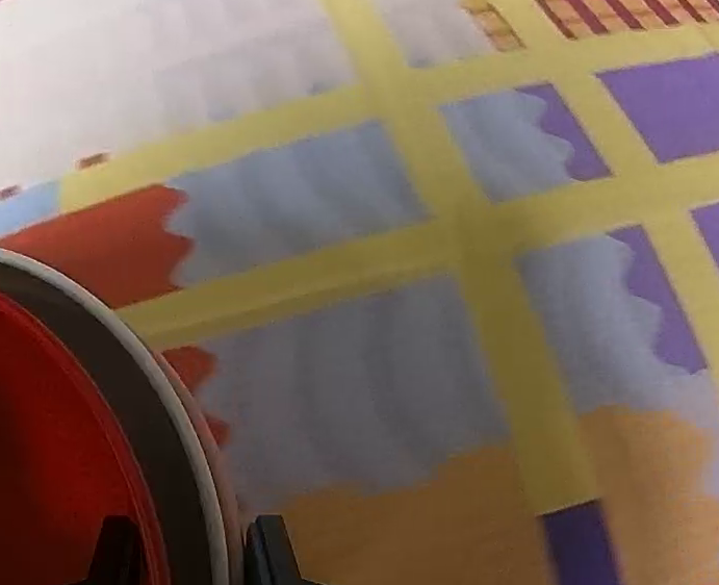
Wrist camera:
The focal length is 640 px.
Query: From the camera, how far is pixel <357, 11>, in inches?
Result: 13 inches.
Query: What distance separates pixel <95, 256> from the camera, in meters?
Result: 0.26 meters.
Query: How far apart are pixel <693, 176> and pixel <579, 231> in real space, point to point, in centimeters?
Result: 7 centimeters.
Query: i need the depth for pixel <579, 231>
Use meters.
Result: 0.24 meters.
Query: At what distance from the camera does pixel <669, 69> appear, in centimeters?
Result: 29 centimeters.
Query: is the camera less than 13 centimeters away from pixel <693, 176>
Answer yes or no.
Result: No.
